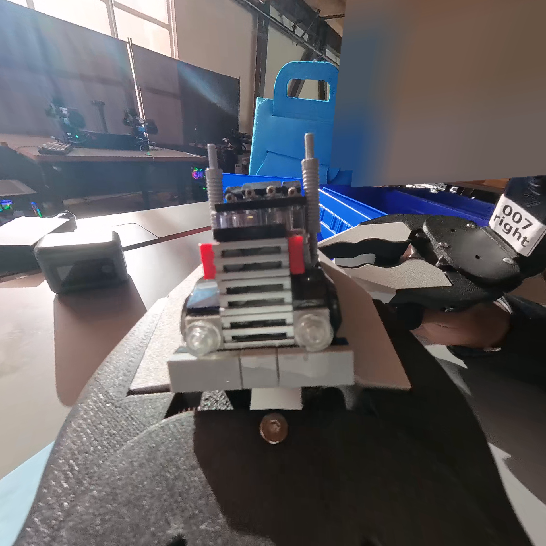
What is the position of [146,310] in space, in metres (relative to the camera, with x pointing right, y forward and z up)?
(-0.145, 0.262, -0.043)

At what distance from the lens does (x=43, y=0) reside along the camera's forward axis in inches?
90.98

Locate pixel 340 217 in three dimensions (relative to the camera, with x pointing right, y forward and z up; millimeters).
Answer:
(115, 389, 94)

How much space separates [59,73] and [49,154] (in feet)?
6.657

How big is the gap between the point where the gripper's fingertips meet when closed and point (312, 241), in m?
0.071

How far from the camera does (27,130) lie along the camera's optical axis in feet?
7.795

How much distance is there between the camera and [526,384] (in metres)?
0.235

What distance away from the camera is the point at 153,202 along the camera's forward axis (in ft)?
9.489

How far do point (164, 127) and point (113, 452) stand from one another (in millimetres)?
4339

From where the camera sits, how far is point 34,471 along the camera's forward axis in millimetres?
137

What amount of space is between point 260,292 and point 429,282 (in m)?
0.141

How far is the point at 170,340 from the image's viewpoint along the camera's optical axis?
0.075m

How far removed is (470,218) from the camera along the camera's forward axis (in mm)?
424

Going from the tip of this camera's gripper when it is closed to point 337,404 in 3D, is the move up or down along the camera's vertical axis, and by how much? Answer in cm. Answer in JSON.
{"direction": "down", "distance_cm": 5.0}

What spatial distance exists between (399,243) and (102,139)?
2.504 m

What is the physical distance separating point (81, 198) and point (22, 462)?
3.361 meters

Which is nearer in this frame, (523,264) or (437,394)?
(437,394)

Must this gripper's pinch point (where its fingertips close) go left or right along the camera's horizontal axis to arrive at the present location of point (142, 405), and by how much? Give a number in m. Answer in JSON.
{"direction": "left", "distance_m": 0.034}

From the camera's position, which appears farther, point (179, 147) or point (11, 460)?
point (179, 147)

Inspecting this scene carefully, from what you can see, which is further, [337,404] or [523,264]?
[523,264]

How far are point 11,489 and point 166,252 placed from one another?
11.80 inches

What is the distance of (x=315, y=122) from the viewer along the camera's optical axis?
0.526 m

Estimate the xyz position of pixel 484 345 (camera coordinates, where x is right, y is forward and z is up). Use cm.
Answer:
(18.2, 19.7, -6.3)

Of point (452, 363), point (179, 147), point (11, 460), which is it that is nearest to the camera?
point (11, 460)

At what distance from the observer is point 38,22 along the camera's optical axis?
2.214 m

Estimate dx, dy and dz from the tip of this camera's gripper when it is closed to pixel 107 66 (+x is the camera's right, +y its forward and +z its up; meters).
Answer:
(-1.970, 2.571, 2.437)

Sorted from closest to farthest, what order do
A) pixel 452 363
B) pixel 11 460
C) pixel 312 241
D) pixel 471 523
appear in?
pixel 471 523, pixel 312 241, pixel 11 460, pixel 452 363
